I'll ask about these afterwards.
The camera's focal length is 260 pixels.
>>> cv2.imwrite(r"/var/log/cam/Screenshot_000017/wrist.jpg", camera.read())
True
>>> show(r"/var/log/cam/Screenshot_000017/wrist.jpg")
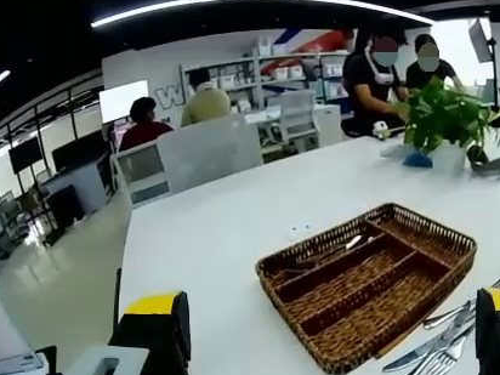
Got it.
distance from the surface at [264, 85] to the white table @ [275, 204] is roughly 5.17 metres
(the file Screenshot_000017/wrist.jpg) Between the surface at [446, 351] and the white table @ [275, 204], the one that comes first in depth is the surface at [446, 351].
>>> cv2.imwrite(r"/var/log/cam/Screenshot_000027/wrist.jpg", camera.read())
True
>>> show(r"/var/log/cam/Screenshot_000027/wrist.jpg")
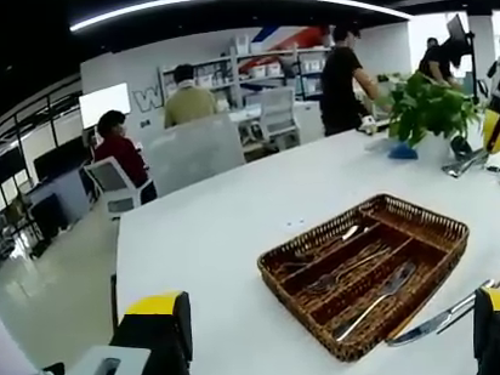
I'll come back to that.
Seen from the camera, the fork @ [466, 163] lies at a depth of 0.65 metres.
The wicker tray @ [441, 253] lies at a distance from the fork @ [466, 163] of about 0.56 metres.
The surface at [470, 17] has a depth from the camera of 2.77 metres.
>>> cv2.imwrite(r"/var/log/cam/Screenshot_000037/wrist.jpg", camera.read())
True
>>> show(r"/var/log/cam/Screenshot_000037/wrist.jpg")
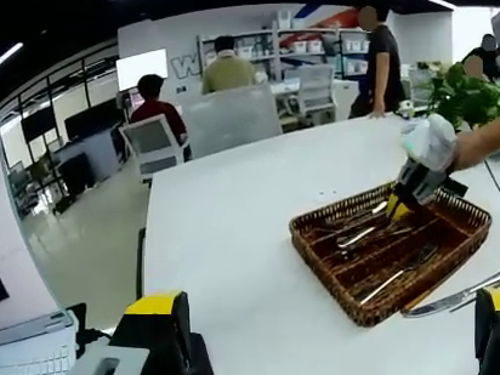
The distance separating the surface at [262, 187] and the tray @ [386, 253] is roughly 0.43 metres.
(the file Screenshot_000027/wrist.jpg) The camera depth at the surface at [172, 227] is 0.78 metres.
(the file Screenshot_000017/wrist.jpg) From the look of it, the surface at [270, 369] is 0.30 metres from the camera.
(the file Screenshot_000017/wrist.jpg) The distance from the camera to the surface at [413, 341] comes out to 0.26 metres.
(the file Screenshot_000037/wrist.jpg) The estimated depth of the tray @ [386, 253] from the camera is 0.38 metres.
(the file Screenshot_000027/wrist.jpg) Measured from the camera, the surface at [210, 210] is 0.83 metres away.
